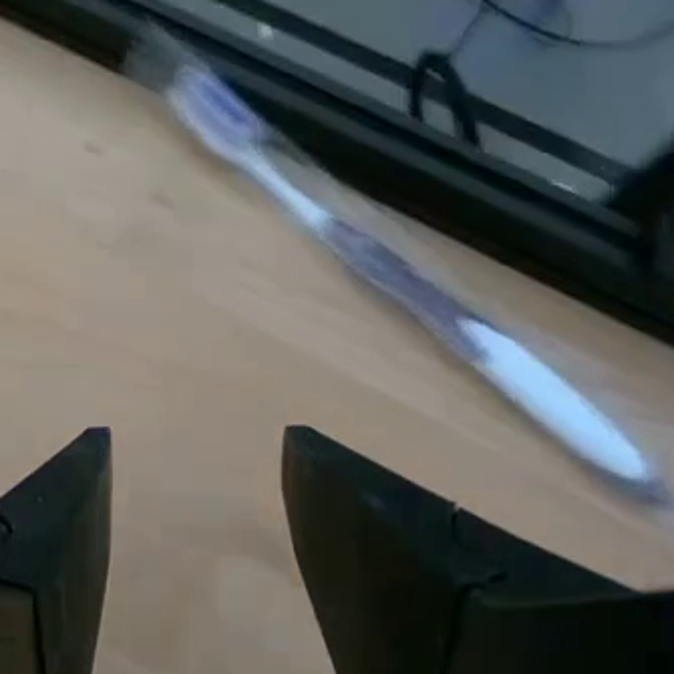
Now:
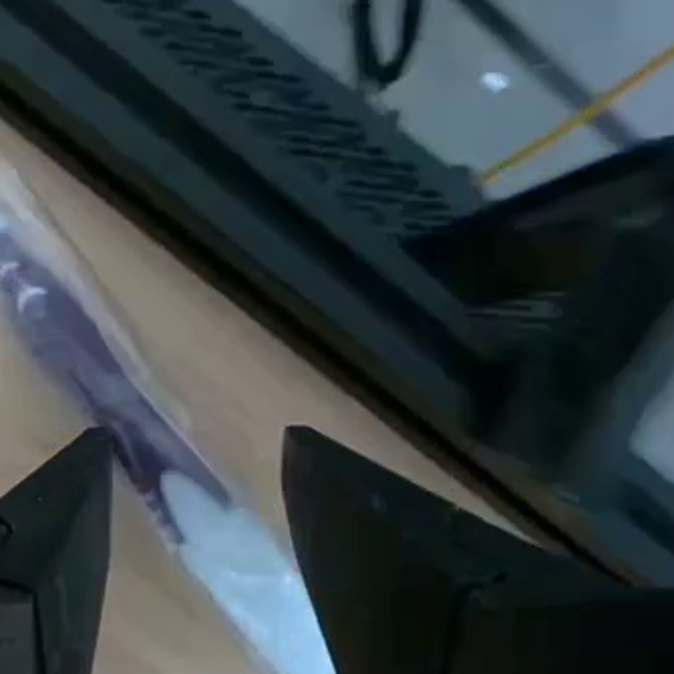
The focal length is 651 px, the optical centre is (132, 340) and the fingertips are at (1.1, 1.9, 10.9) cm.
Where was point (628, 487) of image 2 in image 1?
out of view
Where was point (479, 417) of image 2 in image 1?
[642, 266]
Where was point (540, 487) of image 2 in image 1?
out of view
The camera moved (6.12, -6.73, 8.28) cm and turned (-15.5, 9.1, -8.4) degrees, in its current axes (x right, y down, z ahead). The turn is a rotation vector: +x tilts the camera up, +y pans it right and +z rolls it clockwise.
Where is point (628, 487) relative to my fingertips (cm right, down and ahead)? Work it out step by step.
Same point in image 1: out of view, so can't triangulate
Depth ≈ 11.7 cm
Right of the camera = (x − centre x) × depth ÷ focal length = (628 − 132) × 11.7 ÷ 651 = 8.9 cm
Down from the camera = (y − centre y) × depth ÷ focal length = (487 − 340) × 11.7 ÷ 651 = 2.6 cm
From the fingertips = (right, down, depth) − fingertips = (8.9, 2.6, 11.7) − (1.1, 1.9, 10.9) = (7.8, 0.7, 0.8) cm
Between the fingers? no
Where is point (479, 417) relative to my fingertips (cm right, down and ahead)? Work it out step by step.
Same point in image 1: (642, 266)
Lens distortion: small
Without the rotation = (642, 266) rotated by (15.5, -9.1, 8.4) degrees = (530, 162)
Disparity in y = 162 − 417 = -255 px
Pixels from centre = 162 − 340 = -178 px
Depth = (focal length × move down − pixels from centre × move ahead) ÷ disparity = (651 × (-6.73) − (-178) × 8.28) ÷ (-255) = (-4381.23 − (-1473.84)) ÷ (-255) = -2907.39 ÷ (-255) = 11.4 cm
Right of the camera = (x − centre x) × depth ÷ focal length = (479 − 132) × 11.4 ÷ 651 = 6.1 cm
Down from the camera = (y − centre y) × depth ÷ focal length = (417 − 340) × 11.4 ÷ 651 = 1.3 cm
From the fingertips = (right, down, depth) − fingertips = (6.1, 1.3, 11.4) − (1.1, 1.9, 10.9) = (5.0, -0.6, 0.5) cm
Between the fingers? no
